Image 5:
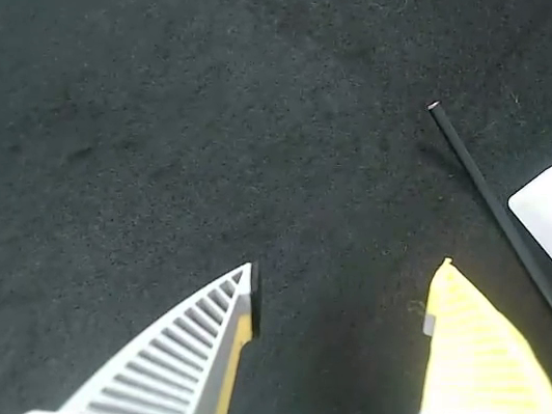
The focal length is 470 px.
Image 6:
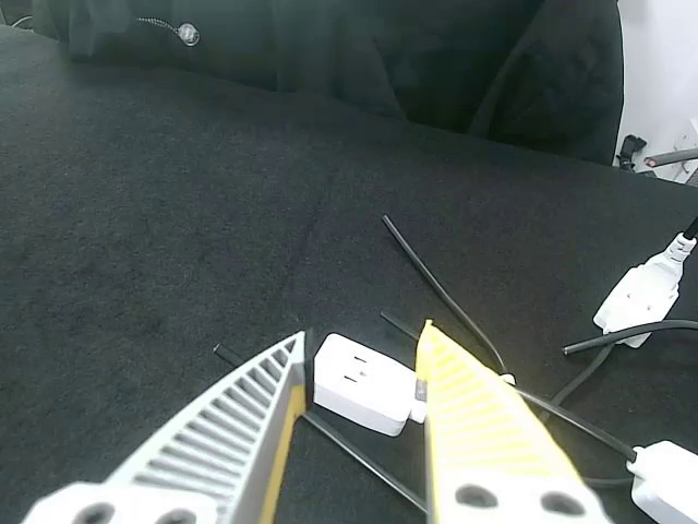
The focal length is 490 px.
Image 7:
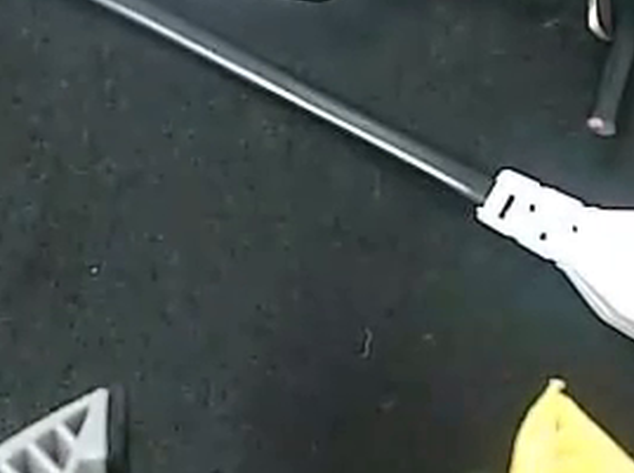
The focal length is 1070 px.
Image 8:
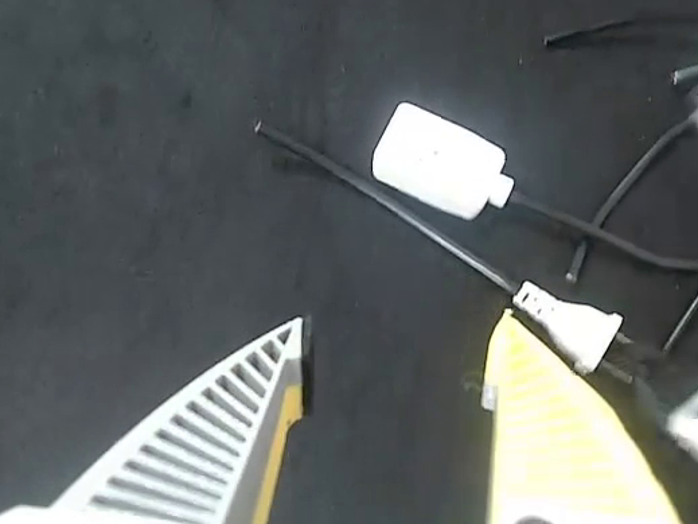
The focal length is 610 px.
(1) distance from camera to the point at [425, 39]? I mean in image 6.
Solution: approx. 41.0 centimeters
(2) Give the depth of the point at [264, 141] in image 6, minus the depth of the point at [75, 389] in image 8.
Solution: 13.7 centimeters
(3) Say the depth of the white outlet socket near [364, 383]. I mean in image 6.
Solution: approx. 22.4 centimeters
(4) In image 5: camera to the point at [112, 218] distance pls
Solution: approx. 18.6 centimeters
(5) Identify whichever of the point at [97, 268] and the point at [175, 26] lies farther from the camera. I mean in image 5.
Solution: the point at [175, 26]
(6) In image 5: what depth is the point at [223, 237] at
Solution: approx. 18.7 centimeters
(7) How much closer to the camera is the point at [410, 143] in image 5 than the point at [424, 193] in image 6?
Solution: 15.8 centimeters
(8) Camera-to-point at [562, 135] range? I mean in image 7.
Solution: approx. 18.9 centimeters
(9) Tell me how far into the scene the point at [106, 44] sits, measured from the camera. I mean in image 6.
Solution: approx. 42.8 centimeters
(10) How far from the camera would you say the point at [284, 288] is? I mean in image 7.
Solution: approx. 17.9 centimeters
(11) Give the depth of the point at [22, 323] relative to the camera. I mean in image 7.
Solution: approx. 17.4 centimeters
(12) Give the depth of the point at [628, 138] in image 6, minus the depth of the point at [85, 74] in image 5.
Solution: 118.3 centimeters
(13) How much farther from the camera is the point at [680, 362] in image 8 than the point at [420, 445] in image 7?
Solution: 7.0 centimeters
